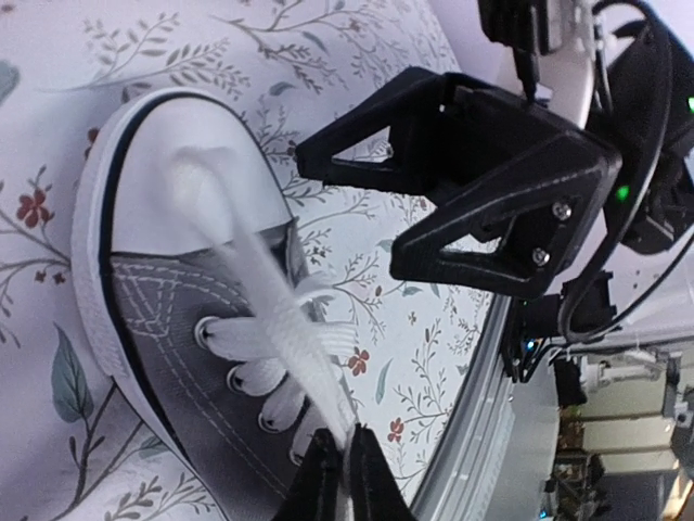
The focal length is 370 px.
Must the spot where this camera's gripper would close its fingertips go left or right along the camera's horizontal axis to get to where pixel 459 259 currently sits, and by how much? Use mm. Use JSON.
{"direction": "right", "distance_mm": 37}

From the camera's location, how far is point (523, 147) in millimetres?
132

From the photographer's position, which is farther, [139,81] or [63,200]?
[139,81]

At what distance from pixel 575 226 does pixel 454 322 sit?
216 millimetres

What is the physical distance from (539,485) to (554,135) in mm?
736

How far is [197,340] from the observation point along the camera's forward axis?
9.0 centimetres

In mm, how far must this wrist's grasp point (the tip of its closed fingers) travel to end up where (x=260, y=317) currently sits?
42

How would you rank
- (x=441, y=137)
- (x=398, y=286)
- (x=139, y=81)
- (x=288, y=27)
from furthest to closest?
(x=398, y=286) > (x=288, y=27) > (x=441, y=137) > (x=139, y=81)

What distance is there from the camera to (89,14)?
10.7 centimetres

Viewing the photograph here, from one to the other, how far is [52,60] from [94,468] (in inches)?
5.84

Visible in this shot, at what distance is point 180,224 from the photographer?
0.092 meters

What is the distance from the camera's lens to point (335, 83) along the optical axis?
0.773ft

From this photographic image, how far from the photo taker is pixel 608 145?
0.118 m

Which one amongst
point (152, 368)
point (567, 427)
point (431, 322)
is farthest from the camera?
point (567, 427)

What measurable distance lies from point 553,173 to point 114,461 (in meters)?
0.175

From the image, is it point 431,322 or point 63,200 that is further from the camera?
point 431,322

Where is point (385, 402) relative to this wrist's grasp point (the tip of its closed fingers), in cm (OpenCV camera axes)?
(2.6, 4.1, 12.7)

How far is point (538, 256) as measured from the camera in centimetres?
12.7

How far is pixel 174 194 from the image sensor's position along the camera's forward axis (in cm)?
9.2

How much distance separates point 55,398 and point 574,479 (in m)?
3.769

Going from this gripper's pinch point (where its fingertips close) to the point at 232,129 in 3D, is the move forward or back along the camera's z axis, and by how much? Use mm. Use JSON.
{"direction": "forward", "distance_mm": 19}

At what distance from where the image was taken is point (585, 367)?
3.729 feet

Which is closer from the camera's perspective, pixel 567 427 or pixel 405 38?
pixel 405 38

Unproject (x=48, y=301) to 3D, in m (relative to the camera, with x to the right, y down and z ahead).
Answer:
(-0.095, 0.015, 0.092)

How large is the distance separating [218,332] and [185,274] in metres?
0.017

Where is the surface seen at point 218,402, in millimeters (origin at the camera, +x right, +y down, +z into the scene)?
(-34, 39, 91)

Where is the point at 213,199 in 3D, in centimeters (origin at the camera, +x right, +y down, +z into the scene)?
(-3.7, -1.6, 9.9)
